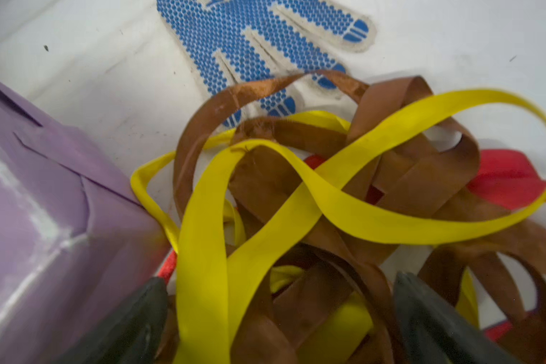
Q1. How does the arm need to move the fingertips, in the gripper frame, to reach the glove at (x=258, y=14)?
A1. Left: 17 mm, then up: 91 mm, then forward: 151 mm.

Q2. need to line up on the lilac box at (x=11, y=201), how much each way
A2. Left: 93 mm, then up: 35 mm.

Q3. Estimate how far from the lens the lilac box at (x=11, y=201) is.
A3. ~84 mm.

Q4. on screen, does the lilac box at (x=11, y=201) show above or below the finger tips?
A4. Above.

